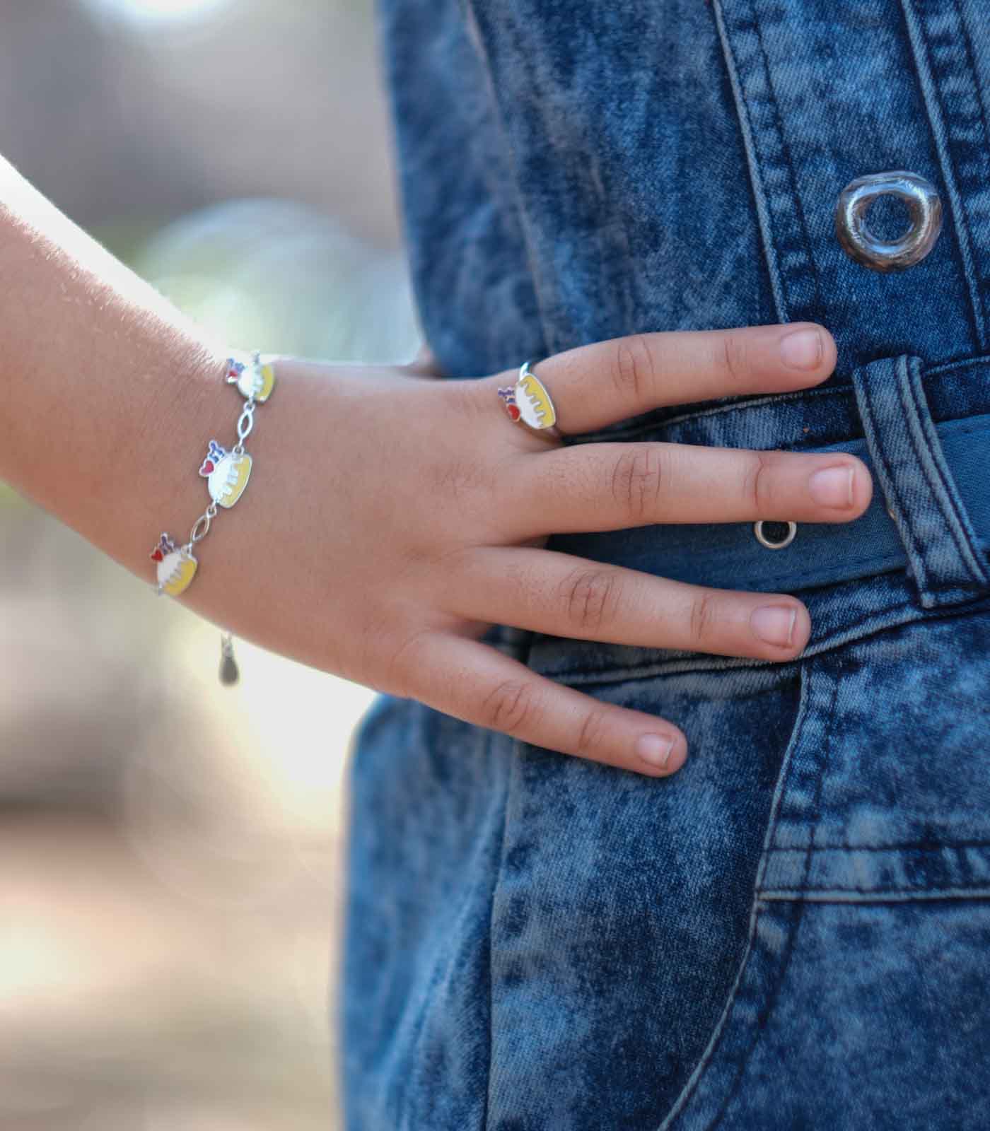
[request] How wide does the hand have to open to take the dangling charm @ (225, 473)?
[reply] 0.010 m
[request] How much jaw opening does the silver snap fastener @ (911, 237) require?
[reply] 0.019 m
[request] If I'm looking through this camera, how far away is the dangling charm @ (225, 473)?
[A] 0.338 m
[B] 0.234 m
[reply] A
[request] Distance, the silver charm bracelet @ (220, 491) to the silver snap fastener @ (911, 237)?
[A] 0.138 m
[B] 0.072 m
[reply] A
